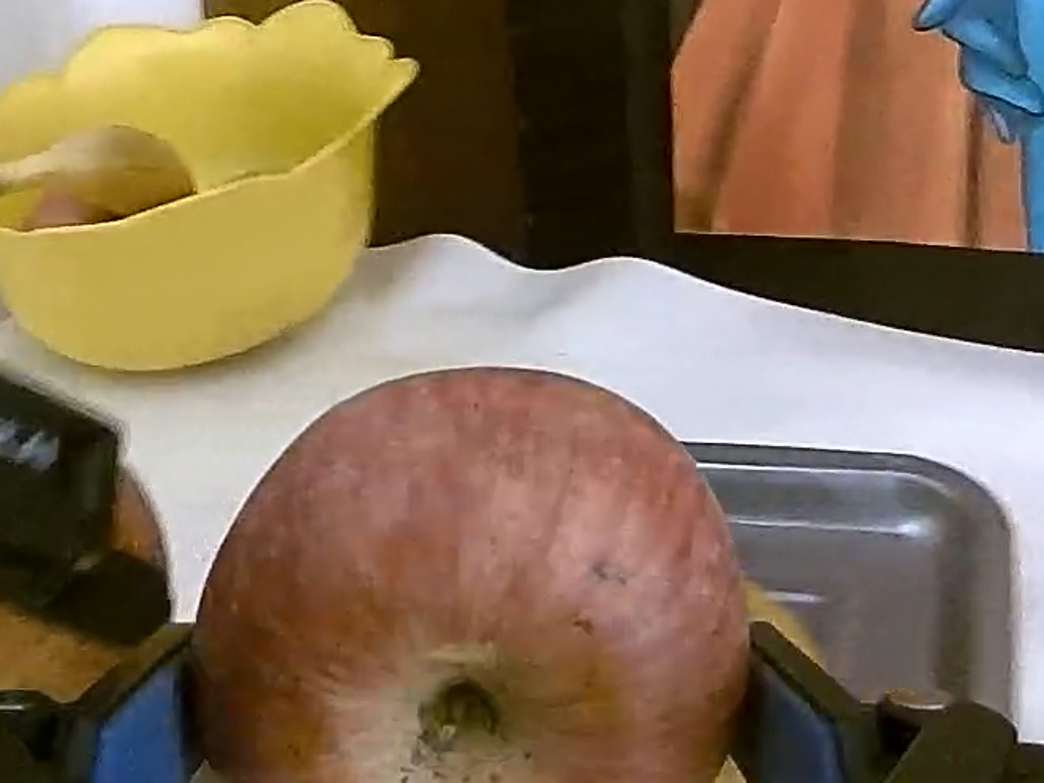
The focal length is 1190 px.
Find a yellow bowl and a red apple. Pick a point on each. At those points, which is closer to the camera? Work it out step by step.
Yellow bowl: at (266, 109), depth ≈ 56.7 cm
Red apple: at (469, 638), depth ≈ 11.1 cm
Compare the depths: 11.1 < 56.7
Closer: red apple
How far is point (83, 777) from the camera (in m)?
0.097
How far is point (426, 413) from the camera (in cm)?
11.9
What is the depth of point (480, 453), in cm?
11.5
